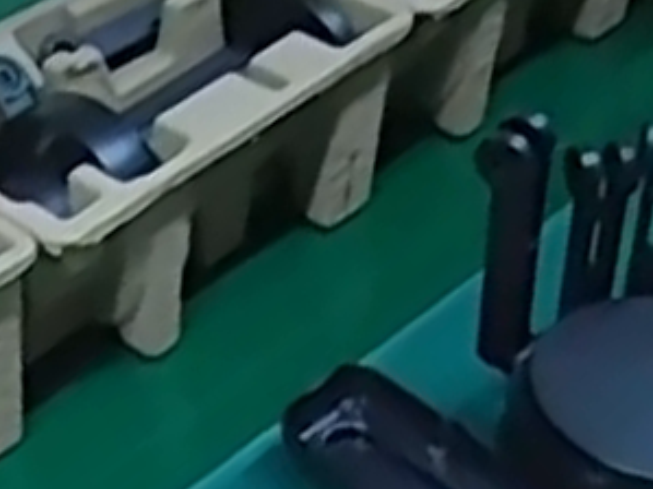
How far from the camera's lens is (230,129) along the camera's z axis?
2.178 ft

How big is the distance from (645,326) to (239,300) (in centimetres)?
19.4

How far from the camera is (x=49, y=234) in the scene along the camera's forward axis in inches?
24.38

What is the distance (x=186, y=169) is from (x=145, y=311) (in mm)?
86

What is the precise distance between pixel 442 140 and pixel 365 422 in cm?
23.4

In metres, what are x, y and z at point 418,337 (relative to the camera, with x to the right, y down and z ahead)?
(0.037, 0.038, 0.667)

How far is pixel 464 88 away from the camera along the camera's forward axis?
83.2 centimetres

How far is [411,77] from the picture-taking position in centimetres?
80.5

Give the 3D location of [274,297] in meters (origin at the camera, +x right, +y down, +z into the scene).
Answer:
(-0.025, 0.026, 0.777)

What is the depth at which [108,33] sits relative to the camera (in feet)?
2.499

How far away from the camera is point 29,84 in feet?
2.330

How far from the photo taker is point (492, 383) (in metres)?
0.652

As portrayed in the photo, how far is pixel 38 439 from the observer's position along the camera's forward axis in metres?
0.675

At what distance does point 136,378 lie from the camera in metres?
0.708

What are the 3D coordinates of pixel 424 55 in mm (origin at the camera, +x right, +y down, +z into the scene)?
(46, -91, 796)
